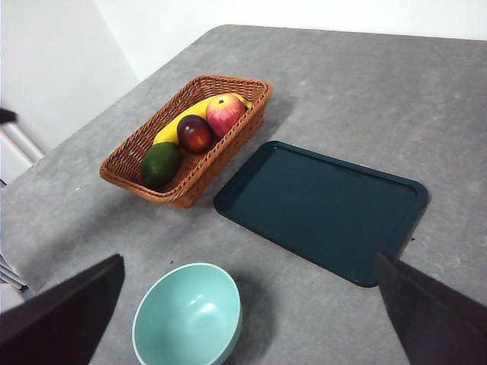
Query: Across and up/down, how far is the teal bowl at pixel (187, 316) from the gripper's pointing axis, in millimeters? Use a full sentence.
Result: The alignment correction needed for the teal bowl at pixel (187, 316) in gripper coordinates is 74 mm left and 224 mm down.
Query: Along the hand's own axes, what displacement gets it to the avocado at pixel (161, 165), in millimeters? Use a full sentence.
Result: In the gripper's frame, the offset from the fingertips to the avocado at pixel (161, 165) is 139 mm left, 100 mm down and 410 mm forward.
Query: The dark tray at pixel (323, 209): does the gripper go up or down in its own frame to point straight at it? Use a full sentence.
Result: In the tool frame, pointing straight at the dark tray at pixel (323, 209) requires the gripper to move down.
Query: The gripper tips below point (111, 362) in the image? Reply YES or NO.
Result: NO.
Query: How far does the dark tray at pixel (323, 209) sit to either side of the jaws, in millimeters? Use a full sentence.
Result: The off-center distance of the dark tray at pixel (323, 209) from the gripper centerline is 100 mm right.
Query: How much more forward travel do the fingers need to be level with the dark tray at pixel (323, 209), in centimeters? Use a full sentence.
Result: For the fingertips to be even with the dark tray at pixel (323, 209), the arm must advance 31.2 cm.
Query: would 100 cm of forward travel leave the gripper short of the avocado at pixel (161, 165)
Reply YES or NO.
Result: NO
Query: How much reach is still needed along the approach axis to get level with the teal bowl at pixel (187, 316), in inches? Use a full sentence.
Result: The forward offset of the teal bowl at pixel (187, 316) from the gripper's fingertips along the tool axis is 8.6 in.
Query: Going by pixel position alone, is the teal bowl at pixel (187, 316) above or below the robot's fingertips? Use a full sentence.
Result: In the image, the teal bowl at pixel (187, 316) is below the robot's fingertips.
